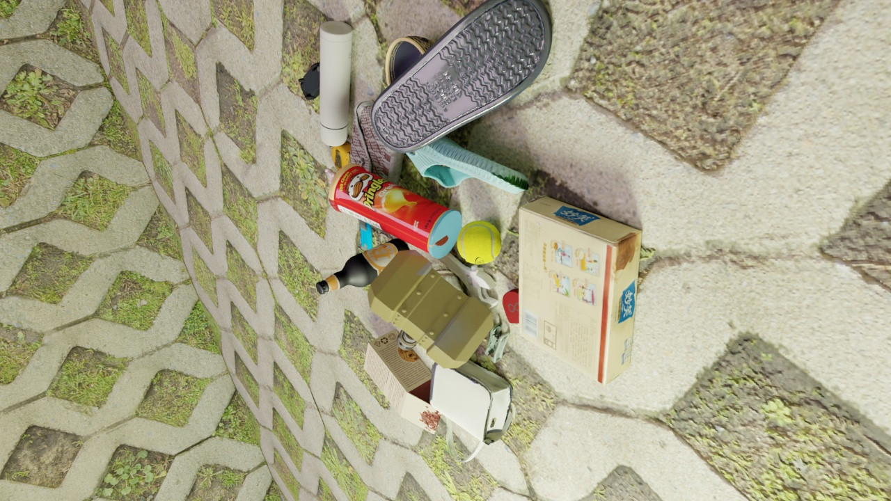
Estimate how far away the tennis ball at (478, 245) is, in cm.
94.0
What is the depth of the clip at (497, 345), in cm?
104.0
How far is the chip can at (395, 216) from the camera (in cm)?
103.6
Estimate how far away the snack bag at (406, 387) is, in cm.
131.1
